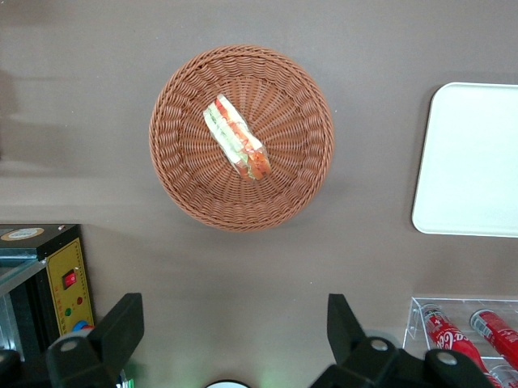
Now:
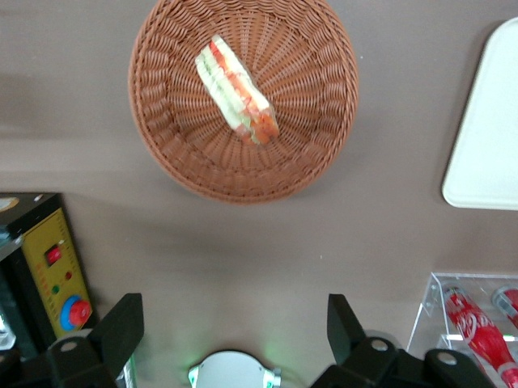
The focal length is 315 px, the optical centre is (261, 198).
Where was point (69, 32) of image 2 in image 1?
[103, 93]
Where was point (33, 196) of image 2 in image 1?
[57, 226]
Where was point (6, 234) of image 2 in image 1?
[35, 256]
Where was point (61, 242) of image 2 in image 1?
[76, 268]
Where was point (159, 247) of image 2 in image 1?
[164, 275]
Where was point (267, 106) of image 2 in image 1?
[261, 146]
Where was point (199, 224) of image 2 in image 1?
[201, 252]
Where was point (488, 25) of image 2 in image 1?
[432, 87]
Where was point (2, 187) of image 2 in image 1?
[29, 220]
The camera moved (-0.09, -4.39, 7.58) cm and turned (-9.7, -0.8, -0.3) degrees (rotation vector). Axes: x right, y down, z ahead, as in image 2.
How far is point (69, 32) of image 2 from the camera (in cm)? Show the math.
In image 1: (103, 93)
Lens distortion: small
Without the rotation = (103, 93) rotated by (9.7, 0.8, 0.3) degrees = (98, 30)
Parallax in x = 98 − 69 = 29 px
Pixels from centre = 98 − 261 = -163 px
Depth = (focal length × move right − pixels from centre × move ahead) / parallax = (315 × (-0.09) − (-163) × 7.58) / 29 = (-28.35 − (-1235.54)) / 29 = 1207.19 / 29 = 41.6 cm
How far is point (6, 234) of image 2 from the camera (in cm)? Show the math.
In image 1: (35, 256)
Lens distortion: small
Without the rotation = (35, 256) rotated by (9.7, 0.8, 0.3) degrees = (45, 201)
Parallax in x = 45 − 6 = 39 px
Pixels from centre = 45 − 261 = -216 px
Depth = (focal length × move right − pixels from centre × move ahead) / parallax = (315 × (-0.09) − (-216) × 7.58) / 39 = (-28.35 − (-1637.28)) / 39 = 1608.93 / 39 = 41.3 cm
